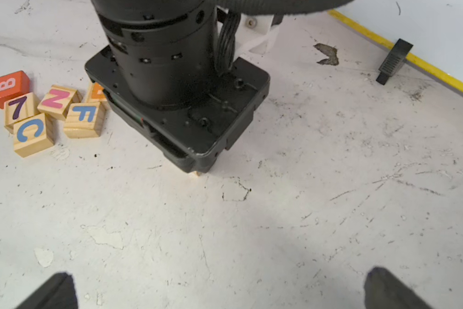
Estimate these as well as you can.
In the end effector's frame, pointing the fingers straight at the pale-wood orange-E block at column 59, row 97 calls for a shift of 6.2 inches left and 1.5 inches down.
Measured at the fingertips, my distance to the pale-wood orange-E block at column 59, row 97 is 10.7 inches.
